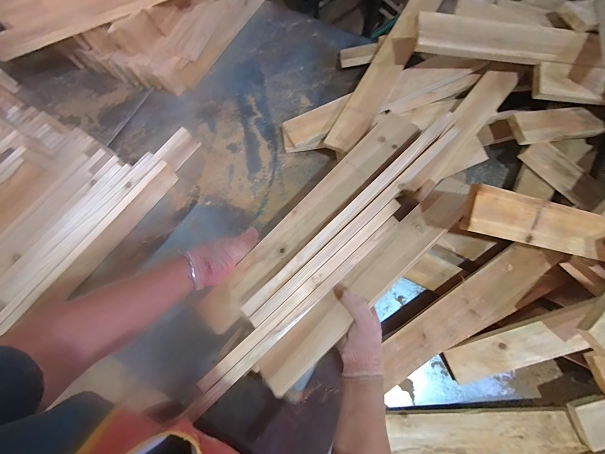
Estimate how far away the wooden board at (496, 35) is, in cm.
54.3
